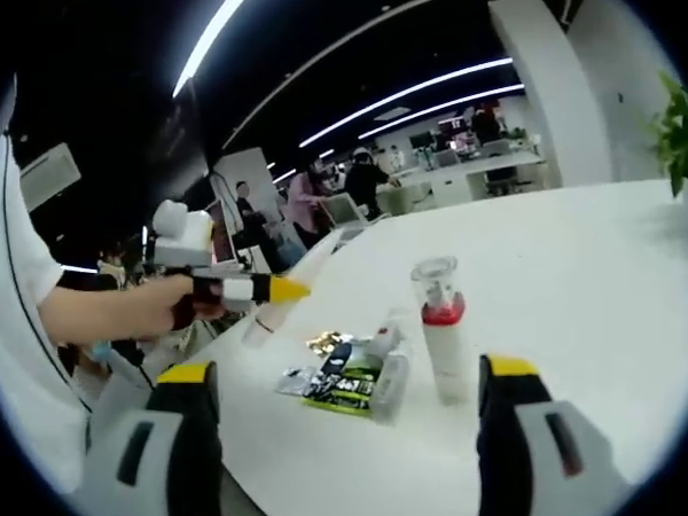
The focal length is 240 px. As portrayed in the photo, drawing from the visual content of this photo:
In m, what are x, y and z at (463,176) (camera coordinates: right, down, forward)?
(1.140, -0.779, 1.993)

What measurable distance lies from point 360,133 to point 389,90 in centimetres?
135.4

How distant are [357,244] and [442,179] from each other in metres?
1.65

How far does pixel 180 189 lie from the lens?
2.151 ft

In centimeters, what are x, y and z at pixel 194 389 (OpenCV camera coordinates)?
(-6.0, 5.2, 7.1)

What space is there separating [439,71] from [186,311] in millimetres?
5046

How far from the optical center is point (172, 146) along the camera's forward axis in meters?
0.60

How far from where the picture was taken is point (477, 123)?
316.1 cm

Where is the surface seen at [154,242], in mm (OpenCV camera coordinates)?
(-211, -16, 205)

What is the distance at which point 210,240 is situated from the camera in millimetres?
252

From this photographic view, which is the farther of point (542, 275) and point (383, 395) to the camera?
point (542, 275)

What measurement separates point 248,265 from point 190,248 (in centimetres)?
65.6

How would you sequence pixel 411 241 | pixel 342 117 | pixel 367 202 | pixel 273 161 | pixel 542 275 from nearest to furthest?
1. pixel 542 275
2. pixel 411 241
3. pixel 367 202
4. pixel 342 117
5. pixel 273 161

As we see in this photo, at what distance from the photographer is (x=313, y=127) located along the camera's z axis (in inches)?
195.25

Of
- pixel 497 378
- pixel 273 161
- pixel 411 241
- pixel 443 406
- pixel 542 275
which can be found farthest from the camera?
pixel 273 161

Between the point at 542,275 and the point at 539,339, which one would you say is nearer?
the point at 539,339

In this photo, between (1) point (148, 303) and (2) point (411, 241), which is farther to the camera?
(2) point (411, 241)

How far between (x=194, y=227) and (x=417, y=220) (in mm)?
926

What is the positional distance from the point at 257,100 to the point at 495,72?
4.94 m

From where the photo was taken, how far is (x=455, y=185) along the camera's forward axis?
2.08m

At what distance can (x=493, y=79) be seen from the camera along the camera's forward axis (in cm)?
340.5

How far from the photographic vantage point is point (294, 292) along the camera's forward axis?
0.26 m

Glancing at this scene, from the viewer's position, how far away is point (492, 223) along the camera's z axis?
65.2 centimetres
